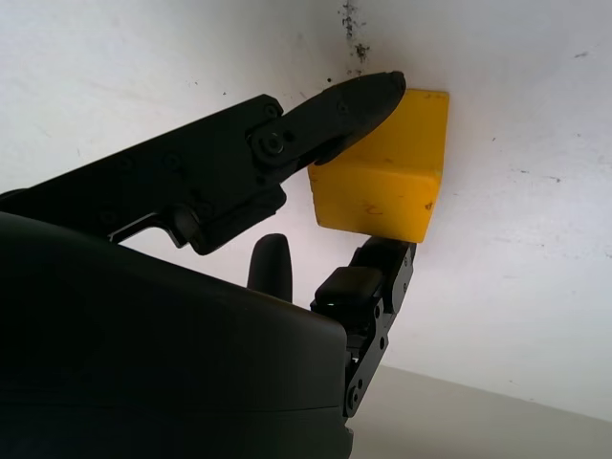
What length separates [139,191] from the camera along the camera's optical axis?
7.5cm

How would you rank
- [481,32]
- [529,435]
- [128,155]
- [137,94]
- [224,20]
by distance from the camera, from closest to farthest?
1. [128,155]
2. [481,32]
3. [224,20]
4. [137,94]
5. [529,435]

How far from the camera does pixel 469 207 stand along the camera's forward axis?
0.700ft

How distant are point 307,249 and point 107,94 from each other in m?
0.175

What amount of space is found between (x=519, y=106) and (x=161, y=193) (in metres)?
0.142

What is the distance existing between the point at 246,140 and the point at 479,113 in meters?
0.114

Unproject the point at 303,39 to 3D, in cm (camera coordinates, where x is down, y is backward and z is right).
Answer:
(-7.7, -15.1, -0.4)

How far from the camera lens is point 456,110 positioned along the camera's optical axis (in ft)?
0.525

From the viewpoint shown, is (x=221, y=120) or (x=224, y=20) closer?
(x=221, y=120)

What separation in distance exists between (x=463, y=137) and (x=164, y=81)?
0.489ft

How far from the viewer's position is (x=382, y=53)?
0.480 ft

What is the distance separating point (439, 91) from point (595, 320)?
0.256m

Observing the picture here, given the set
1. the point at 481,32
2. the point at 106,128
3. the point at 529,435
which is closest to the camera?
the point at 481,32

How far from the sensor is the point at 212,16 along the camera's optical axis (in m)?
0.152

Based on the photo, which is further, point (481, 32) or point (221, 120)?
point (481, 32)

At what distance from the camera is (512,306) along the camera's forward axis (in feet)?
1.015

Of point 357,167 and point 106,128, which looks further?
point 106,128

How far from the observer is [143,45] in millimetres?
173

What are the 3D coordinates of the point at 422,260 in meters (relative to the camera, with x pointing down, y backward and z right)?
(0.023, -0.282, 0.081)

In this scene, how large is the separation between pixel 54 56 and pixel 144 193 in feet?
0.578

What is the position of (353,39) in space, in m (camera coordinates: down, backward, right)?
(-0.074, -0.145, 0.015)

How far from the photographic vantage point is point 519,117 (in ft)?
0.507

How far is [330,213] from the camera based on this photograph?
0.154 metres
